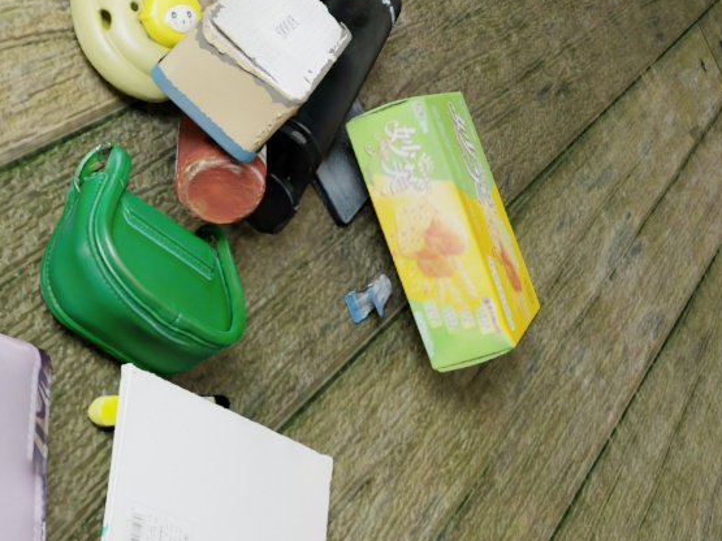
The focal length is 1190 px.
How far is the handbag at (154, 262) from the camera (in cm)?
74.8
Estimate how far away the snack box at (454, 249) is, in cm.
98.6
